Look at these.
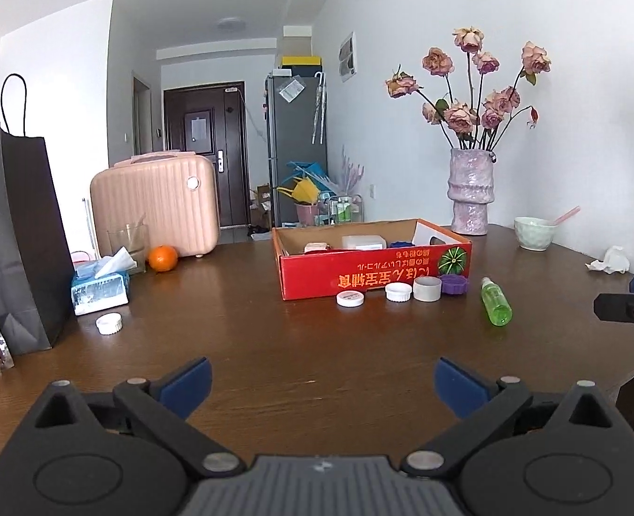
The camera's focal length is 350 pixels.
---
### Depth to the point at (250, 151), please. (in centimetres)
476.5 centimetres.

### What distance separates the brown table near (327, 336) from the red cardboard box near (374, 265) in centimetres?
15.8 centimetres.

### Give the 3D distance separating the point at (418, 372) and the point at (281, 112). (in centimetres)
318.0 centimetres.

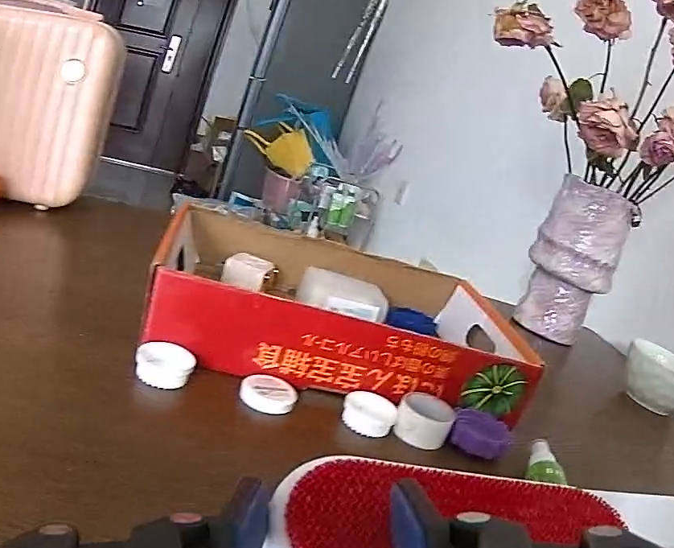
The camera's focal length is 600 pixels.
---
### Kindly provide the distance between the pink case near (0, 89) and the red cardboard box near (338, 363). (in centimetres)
49.8 centimetres.

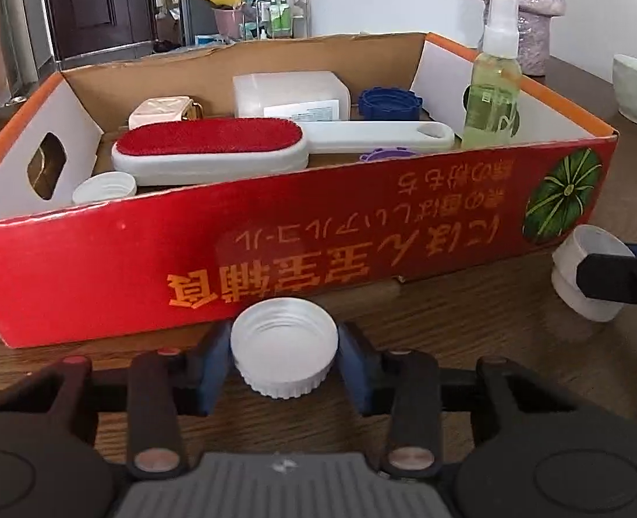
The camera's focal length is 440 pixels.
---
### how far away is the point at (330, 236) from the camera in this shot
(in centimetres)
16.7 centimetres.

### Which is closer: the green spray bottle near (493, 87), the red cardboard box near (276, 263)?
The red cardboard box.

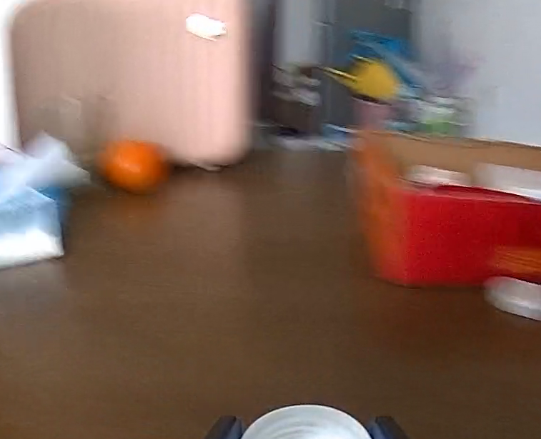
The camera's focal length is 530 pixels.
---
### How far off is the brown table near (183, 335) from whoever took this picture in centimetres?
31.1 centimetres.

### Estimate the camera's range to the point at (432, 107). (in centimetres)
208.9 centimetres.

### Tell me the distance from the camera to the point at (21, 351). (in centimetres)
29.4 centimetres.

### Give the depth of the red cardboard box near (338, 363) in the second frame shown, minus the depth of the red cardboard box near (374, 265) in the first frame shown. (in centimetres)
-8.0 centimetres.

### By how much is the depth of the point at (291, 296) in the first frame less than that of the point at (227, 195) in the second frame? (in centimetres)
279.5 centimetres.

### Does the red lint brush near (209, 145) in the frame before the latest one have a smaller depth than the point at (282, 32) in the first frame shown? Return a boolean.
True

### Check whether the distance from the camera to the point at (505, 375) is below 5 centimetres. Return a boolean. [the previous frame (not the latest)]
False

